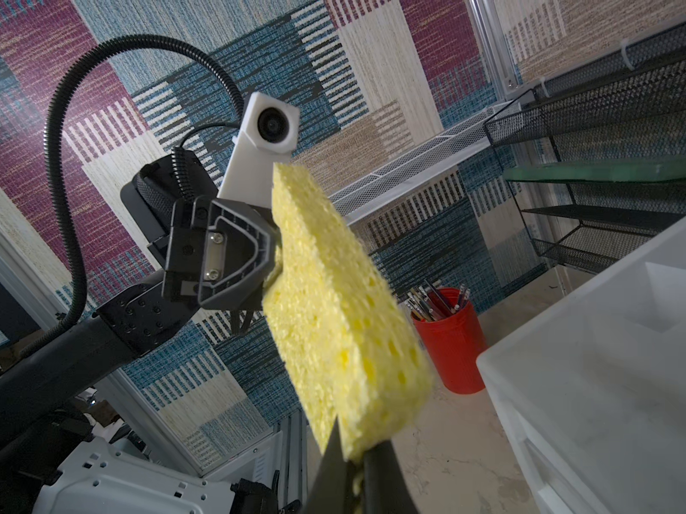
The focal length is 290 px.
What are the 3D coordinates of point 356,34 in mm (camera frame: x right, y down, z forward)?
(28, -414, 571)

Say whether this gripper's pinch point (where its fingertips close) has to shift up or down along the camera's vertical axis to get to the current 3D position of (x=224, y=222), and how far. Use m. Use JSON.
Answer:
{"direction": "up", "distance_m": 0.071}

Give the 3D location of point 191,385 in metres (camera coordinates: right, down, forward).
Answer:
(-0.345, 0.274, 0.684)

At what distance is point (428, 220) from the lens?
0.68 metres

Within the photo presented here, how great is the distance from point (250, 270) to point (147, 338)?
0.602 ft

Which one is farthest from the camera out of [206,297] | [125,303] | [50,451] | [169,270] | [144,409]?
[144,409]

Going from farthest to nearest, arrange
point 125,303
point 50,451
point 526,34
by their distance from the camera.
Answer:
point 526,34
point 50,451
point 125,303

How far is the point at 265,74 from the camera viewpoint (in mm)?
567

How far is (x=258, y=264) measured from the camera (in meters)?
0.16

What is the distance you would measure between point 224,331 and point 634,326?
679mm

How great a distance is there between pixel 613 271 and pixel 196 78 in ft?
2.21

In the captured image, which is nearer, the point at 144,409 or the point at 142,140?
the point at 142,140

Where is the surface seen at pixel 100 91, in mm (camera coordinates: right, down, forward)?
(-432, -276, 538)

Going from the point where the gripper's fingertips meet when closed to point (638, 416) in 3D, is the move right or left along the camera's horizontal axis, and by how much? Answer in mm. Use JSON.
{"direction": "right", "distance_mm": 199}

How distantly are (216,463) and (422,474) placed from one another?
21.31 inches

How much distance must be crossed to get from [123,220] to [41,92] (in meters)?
0.23

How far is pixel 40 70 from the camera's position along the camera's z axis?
52.1 centimetres

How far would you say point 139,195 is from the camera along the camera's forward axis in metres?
0.26

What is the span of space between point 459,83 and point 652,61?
12.87 inches

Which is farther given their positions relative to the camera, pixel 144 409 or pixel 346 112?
pixel 144 409

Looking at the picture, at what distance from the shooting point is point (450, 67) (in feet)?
1.99

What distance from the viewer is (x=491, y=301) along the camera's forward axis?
0.74 meters

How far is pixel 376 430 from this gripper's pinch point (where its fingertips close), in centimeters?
3.1

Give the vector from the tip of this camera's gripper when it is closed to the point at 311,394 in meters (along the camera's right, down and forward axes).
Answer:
(-0.018, -0.001, 0.016)

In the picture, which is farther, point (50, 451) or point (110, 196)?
point (110, 196)

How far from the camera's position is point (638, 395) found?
0.20m

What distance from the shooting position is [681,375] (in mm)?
177
